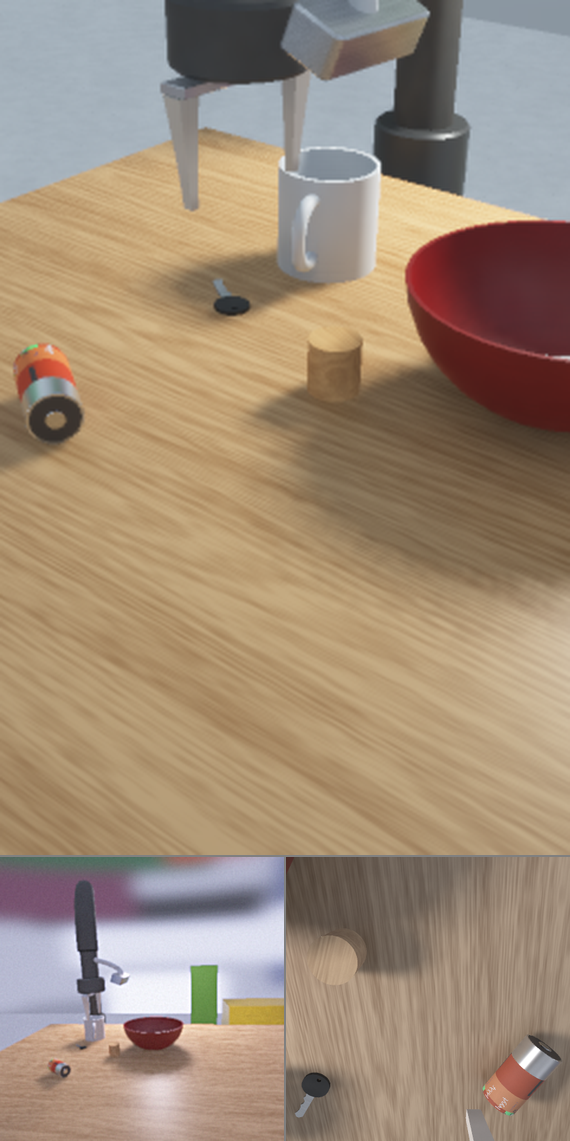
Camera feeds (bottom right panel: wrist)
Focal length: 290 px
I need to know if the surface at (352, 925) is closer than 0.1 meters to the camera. Nope
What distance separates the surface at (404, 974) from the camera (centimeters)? Around 22.8 centimeters
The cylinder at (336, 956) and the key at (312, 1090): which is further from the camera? The key
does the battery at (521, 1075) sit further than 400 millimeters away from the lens Nope
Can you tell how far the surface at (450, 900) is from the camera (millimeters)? Around 211 millimeters
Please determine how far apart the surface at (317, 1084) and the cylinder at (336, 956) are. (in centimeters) Around 13.2 centimeters
